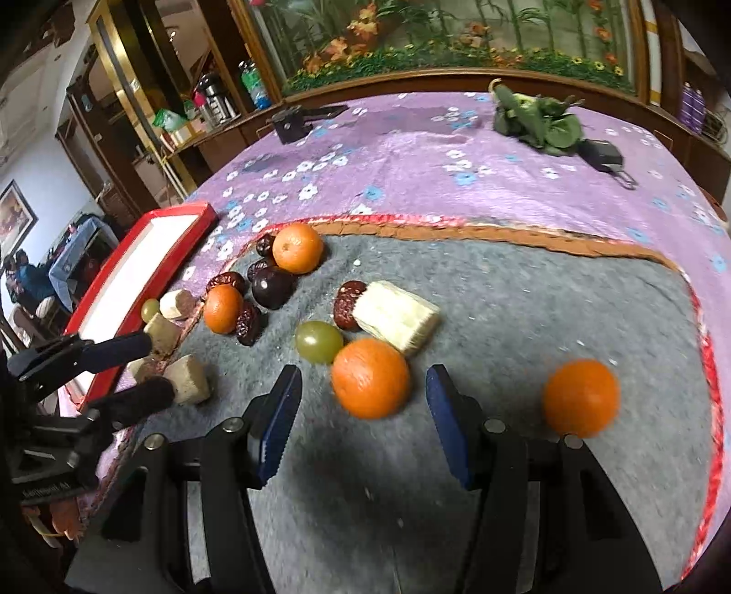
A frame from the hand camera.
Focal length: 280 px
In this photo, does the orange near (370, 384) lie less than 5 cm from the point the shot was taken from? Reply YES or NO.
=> NO
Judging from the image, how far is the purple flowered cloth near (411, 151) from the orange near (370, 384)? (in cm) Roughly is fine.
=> 28 cm
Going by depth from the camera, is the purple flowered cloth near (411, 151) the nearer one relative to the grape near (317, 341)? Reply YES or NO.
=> NO
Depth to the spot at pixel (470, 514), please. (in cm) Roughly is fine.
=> 9 cm
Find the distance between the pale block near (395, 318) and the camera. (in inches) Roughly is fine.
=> 5 in
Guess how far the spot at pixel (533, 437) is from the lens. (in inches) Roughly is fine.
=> 4 in
